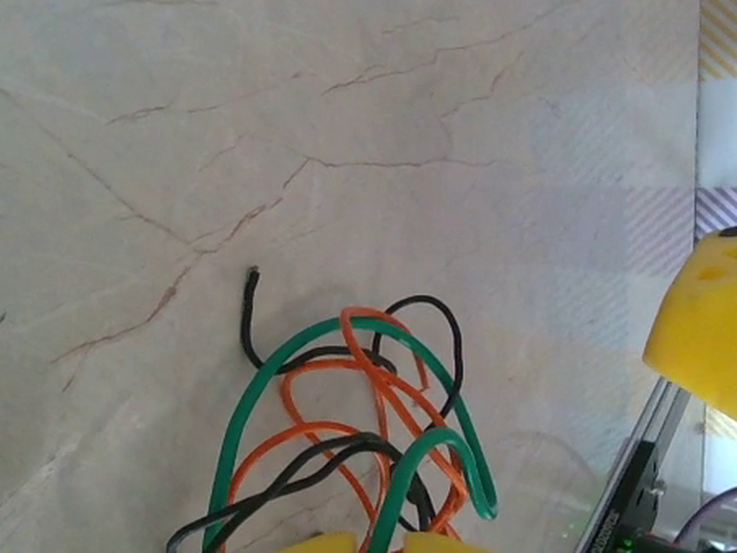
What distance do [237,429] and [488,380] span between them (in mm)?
122

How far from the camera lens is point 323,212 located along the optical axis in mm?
149

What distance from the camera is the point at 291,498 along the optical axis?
0.480 feet

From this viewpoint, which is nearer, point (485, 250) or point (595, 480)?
point (485, 250)

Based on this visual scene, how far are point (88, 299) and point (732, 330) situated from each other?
0.12 metres

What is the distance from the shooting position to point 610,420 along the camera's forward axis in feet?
1.18

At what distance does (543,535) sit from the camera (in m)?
0.29

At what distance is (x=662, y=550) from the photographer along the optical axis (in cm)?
34.1

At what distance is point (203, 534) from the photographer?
12.5 cm

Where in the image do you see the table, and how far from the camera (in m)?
(108, 126), 0.105 m

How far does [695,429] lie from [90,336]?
0.61m

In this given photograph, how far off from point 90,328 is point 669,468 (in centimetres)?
51.1

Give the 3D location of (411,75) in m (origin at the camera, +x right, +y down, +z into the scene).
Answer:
(0.011, -0.052, 0.172)

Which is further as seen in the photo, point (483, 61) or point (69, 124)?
point (483, 61)

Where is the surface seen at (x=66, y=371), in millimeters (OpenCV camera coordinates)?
(-48, 15, 102)

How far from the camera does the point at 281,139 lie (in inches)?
5.35

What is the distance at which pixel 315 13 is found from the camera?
0.464 ft

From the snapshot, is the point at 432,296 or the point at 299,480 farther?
the point at 432,296
